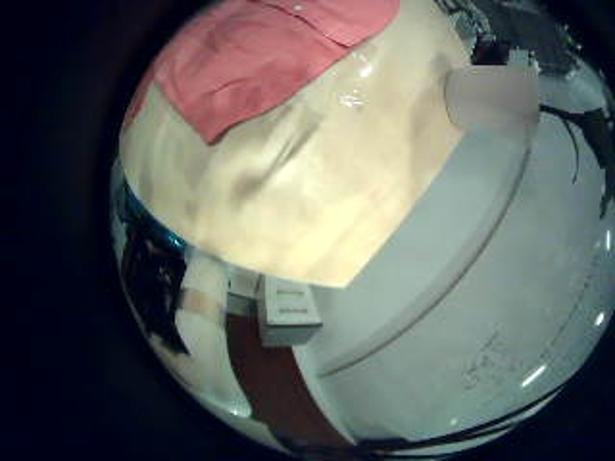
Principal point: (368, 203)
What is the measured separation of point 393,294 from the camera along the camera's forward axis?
0.702m

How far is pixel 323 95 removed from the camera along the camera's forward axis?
0.541 feet

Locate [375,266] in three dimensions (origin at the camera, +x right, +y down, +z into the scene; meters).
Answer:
(0.040, 0.388, 0.846)

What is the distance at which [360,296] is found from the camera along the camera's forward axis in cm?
81.0

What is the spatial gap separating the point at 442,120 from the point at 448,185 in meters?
0.571

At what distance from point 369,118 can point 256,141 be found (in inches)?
6.74

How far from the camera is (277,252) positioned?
231 mm

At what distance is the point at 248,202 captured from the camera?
0.174m

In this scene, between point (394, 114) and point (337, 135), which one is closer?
point (337, 135)

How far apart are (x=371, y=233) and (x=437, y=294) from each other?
1.797 feet

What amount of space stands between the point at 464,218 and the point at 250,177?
32.32 inches

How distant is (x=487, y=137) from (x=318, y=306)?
5.688ft

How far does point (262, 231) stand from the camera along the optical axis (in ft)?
0.661

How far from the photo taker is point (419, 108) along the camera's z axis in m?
0.247

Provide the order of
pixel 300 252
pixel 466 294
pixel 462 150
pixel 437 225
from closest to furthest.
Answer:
pixel 300 252 < pixel 466 294 < pixel 437 225 < pixel 462 150

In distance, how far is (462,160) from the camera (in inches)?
30.47

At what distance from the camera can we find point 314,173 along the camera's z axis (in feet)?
0.687

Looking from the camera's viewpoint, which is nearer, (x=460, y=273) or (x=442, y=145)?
(x=442, y=145)

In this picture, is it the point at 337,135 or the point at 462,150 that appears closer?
the point at 337,135

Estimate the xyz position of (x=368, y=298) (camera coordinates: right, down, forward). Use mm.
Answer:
(-8, 579, 775)

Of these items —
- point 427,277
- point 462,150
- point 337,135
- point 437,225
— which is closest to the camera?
point 337,135

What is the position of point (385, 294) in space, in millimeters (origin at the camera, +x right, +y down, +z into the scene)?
(91, 517, 727)

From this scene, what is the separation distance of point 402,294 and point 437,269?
0.227m
